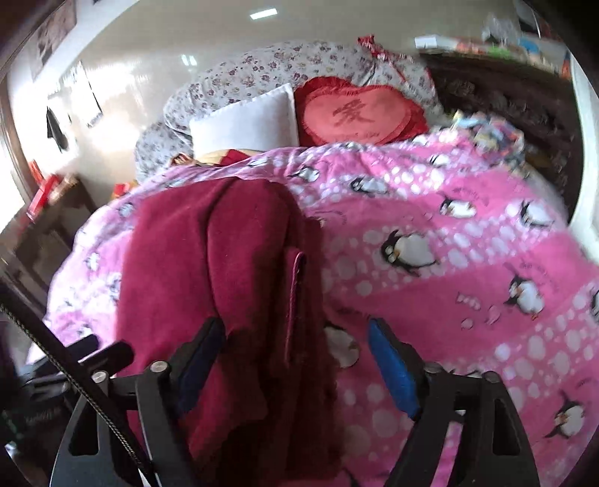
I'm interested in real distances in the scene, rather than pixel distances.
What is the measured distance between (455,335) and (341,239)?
13.6 cm

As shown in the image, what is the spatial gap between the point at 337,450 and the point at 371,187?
0.29 meters

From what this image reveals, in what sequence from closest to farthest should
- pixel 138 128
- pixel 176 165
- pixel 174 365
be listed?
pixel 174 365 < pixel 176 165 < pixel 138 128

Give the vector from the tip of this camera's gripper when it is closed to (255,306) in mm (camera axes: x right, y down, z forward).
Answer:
(-22, -10, -7)

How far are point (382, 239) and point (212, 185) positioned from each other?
0.16 m

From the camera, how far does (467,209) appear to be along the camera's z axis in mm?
217

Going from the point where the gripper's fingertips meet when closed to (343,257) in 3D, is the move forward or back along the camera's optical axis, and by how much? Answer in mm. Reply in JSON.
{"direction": "forward", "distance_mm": 79}

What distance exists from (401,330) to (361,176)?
23.3 centimetres

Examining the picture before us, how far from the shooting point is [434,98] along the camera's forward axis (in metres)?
0.62

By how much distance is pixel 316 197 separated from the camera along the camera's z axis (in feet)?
0.99

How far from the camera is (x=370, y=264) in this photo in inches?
7.83

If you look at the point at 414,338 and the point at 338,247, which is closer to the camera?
the point at 414,338

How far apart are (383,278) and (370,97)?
0.67 metres

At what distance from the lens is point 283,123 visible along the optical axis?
651 mm

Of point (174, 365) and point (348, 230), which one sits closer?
point (174, 365)

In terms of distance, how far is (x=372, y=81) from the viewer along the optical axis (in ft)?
2.06

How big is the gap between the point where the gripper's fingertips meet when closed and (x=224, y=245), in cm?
6.7

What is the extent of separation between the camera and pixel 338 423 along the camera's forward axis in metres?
0.13

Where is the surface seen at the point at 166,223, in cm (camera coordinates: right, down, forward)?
(-10.8, -3.0, 17.2)

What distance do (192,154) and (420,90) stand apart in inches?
35.96

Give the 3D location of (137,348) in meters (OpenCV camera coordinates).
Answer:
(-0.117, 0.068, 0.133)

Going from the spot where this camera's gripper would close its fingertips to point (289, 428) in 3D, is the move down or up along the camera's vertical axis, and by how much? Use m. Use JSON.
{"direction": "down", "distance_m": 0.056}

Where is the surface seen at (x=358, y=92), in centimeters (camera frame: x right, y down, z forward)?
(20.9, -54.9, 60.0)

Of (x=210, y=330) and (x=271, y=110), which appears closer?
(x=210, y=330)

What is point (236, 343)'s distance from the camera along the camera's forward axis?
11.0 cm

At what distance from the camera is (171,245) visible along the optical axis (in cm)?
15.8

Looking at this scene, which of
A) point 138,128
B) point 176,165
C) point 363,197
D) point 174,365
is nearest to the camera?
point 174,365
